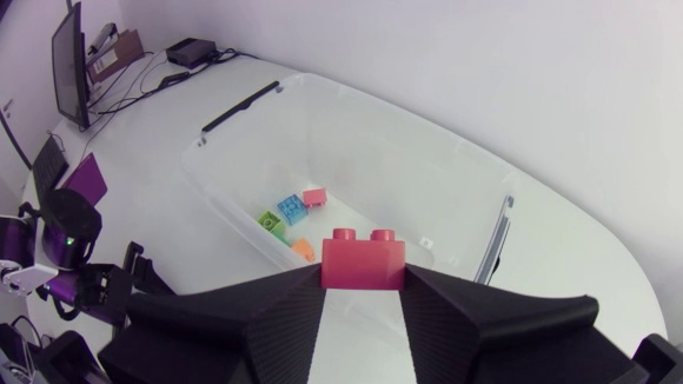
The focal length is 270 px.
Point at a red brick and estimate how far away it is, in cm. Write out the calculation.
Pixel: (364, 257)
Edge pixels: (322, 259), (404, 259)
Size in the image = 404 - 322 = 82 px
Real size ≈ 3.0 cm
Distance from the camera = focal length · real size / size in the image = 270 · 3.0 / 82 = 9.9 cm
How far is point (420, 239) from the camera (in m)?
0.355
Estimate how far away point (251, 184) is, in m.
0.311
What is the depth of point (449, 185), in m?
0.275
